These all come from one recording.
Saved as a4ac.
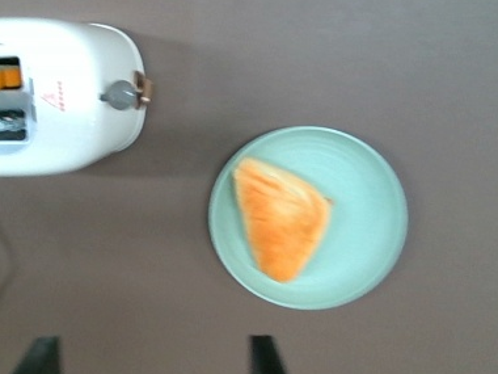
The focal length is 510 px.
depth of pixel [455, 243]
roughly 56.9 centimetres
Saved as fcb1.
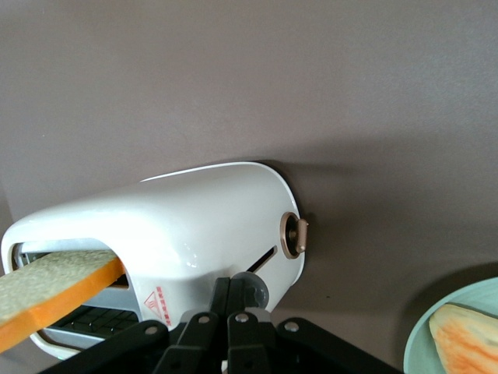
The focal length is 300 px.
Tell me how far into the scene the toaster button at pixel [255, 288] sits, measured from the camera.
roughly 15.8 centimetres
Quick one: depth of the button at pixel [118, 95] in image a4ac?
roughly 39.8 centimetres
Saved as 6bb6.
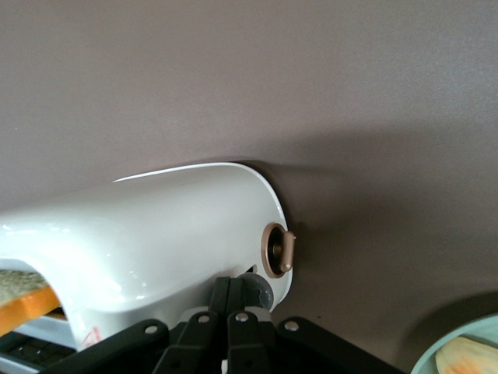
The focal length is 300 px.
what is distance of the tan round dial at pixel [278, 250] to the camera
roughly 21.8 centimetres
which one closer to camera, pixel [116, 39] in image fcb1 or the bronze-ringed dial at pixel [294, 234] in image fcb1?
the bronze-ringed dial at pixel [294, 234] in image fcb1
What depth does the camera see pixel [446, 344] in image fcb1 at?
roughly 22.3 centimetres
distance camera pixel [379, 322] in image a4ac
roughly 59.3 centimetres
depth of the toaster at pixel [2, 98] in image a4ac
roughly 38.9 centimetres
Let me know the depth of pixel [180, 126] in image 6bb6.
roughly 29.1 centimetres
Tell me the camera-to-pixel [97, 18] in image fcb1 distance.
roughly 36.7 centimetres
